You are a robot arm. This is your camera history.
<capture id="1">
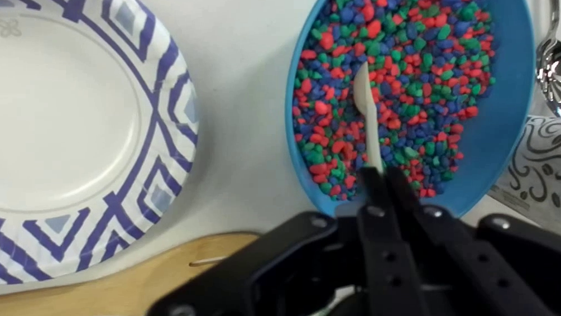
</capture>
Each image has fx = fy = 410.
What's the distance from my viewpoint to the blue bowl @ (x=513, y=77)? I'd say 26.0 cm.
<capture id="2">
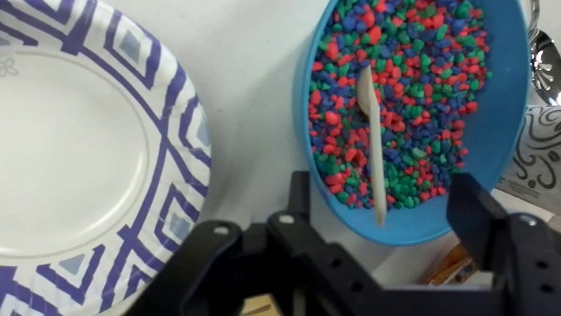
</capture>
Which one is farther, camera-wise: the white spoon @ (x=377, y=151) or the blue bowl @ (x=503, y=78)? The blue bowl is further.
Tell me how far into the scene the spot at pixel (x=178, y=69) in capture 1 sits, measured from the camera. The depth is 20.0 cm.
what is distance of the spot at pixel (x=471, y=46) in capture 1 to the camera It's about 24.6 cm away.
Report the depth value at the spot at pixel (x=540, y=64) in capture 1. Close to 33.1 cm.
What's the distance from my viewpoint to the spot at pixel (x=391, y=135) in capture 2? About 26.6 cm.
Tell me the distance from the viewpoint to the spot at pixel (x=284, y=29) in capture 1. Looks like 25.0 cm.
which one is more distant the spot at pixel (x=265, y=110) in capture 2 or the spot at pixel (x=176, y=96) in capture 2 The spot at pixel (x=265, y=110) in capture 2 is further away.
